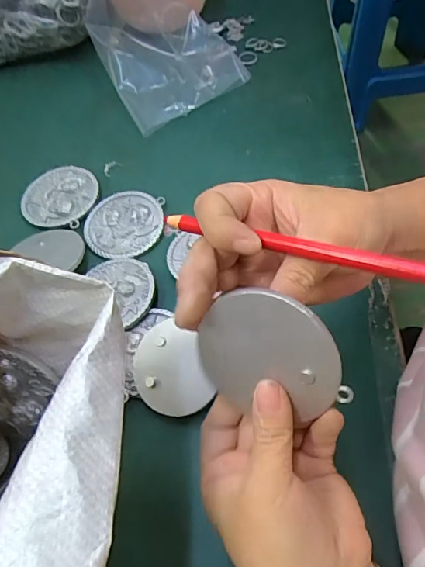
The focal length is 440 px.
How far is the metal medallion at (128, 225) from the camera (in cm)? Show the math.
Edge pixels: (83, 225), (163, 225)
Actual size ≈ 7.5 cm
Apparent size = 163 - 83 = 80 px
Distance = focal length * actual size / apparent size = 440 * 7.5 / 80 = 41.2 cm
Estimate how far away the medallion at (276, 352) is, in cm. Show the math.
Edge pixels: (198, 354), (339, 354)
Actual size ≈ 6.9 cm
Apparent size = 339 - 198 = 141 px
Distance = focal length * actual size / apparent size = 440 * 6.9 / 141 = 21.5 cm
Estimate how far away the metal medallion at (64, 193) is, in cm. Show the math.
Edge pixels: (21, 197), (98, 197)
Actual size ≈ 7.6 cm
Apparent size = 98 - 21 = 77 px
Distance = focal length * actual size / apparent size = 440 * 7.6 / 77 = 43.4 cm
